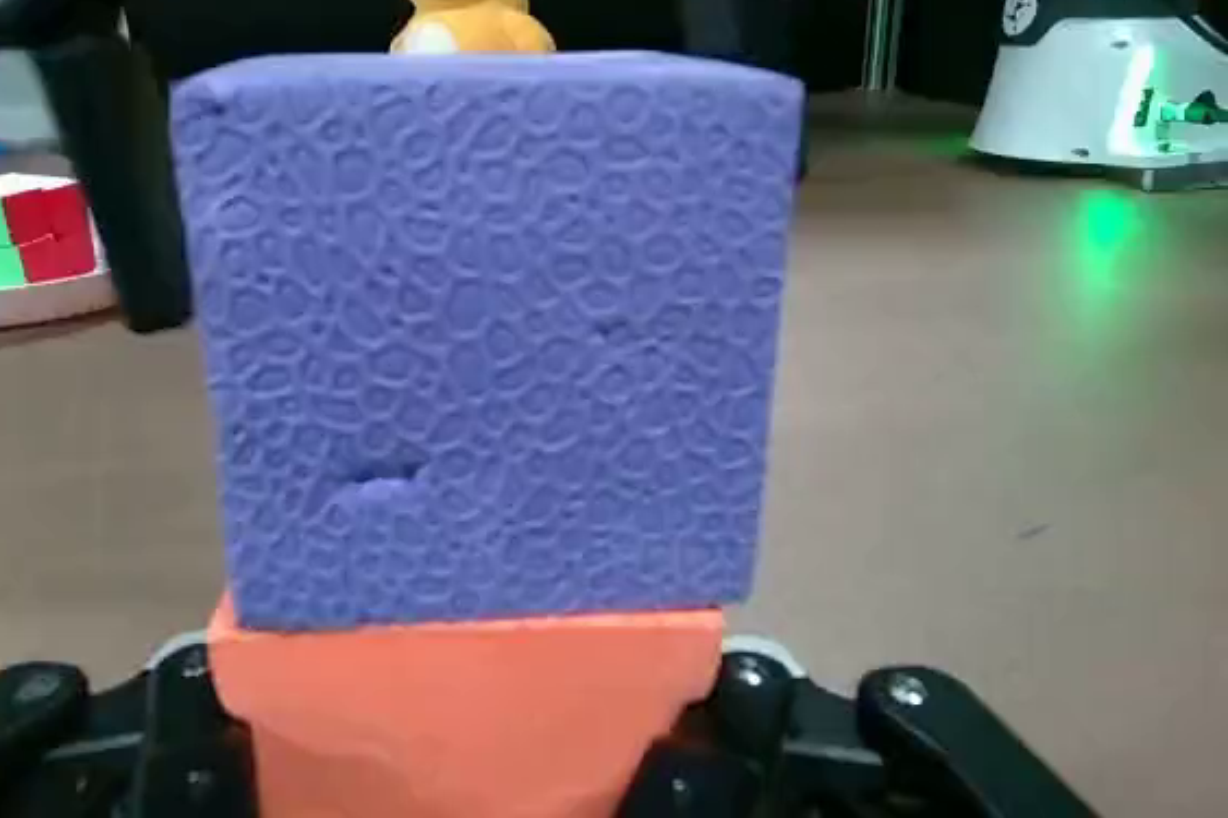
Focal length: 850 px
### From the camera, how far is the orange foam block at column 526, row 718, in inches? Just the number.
4.0

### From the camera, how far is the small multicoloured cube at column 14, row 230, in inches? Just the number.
15.7

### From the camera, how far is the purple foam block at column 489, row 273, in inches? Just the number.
3.3

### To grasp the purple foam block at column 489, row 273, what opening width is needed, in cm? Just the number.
5.9

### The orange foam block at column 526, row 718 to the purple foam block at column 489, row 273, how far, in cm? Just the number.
5.6

